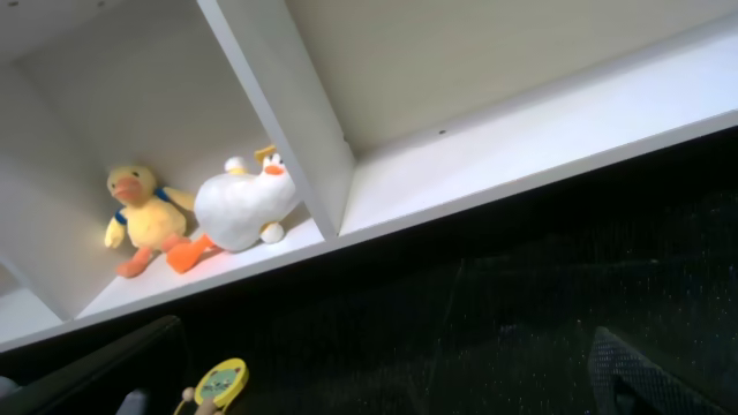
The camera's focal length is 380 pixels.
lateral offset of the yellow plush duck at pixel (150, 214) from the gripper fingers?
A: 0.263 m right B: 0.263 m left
B
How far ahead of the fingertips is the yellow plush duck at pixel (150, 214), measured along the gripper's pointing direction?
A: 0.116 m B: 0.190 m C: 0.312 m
C
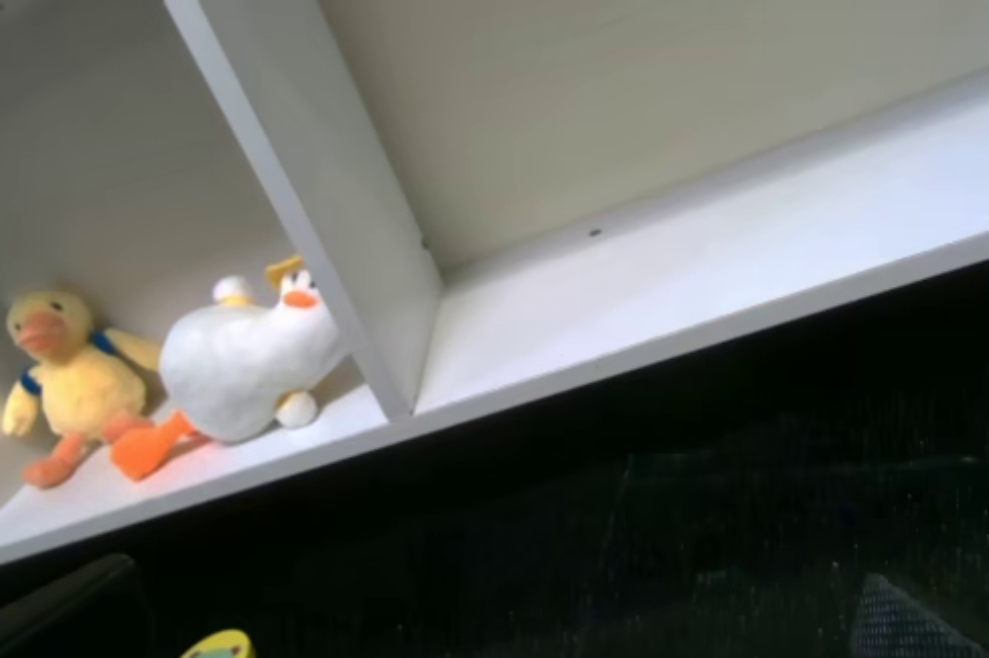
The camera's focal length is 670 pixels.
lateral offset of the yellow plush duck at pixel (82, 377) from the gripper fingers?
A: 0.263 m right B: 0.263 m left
B
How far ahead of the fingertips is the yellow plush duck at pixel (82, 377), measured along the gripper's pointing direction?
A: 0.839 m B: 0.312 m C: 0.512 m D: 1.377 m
B
